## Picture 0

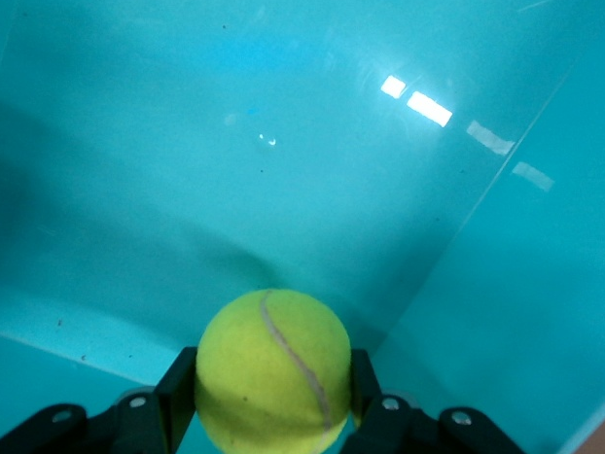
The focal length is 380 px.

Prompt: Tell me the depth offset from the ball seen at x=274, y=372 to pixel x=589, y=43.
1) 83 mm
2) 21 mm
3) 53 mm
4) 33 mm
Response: 4)

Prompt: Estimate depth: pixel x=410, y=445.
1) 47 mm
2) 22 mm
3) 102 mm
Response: 3)

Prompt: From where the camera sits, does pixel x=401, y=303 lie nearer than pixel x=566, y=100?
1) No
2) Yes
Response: 1)

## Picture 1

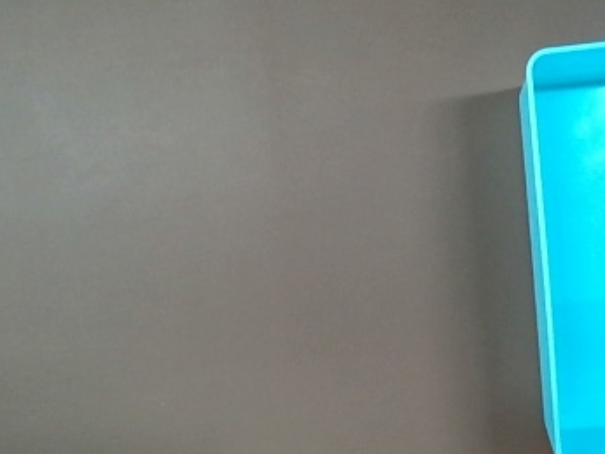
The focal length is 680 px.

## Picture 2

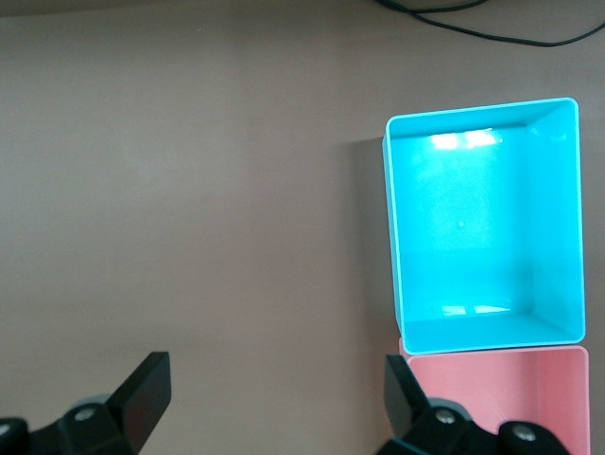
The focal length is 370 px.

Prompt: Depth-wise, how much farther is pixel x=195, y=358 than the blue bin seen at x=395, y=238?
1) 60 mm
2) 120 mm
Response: 2)

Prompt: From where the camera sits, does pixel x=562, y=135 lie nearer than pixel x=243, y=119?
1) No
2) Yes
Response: 2)

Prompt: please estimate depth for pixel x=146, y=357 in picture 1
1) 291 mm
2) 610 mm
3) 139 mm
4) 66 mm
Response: 2)

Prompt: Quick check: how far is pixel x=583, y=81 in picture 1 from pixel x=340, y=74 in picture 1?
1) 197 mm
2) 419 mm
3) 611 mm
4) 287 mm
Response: 1)

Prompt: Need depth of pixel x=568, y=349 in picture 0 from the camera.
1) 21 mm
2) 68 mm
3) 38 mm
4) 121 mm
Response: 4)

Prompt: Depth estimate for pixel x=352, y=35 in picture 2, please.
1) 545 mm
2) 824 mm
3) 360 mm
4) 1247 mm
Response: 1)

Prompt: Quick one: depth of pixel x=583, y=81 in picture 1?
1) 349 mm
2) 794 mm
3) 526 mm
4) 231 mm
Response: 3)

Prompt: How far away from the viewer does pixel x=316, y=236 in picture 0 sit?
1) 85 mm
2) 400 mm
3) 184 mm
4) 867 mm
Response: 3)

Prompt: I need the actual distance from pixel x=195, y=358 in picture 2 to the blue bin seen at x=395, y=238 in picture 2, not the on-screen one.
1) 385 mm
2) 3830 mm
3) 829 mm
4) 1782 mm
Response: 1)

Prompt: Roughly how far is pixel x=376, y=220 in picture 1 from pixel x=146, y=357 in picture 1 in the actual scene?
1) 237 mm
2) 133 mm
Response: 1)

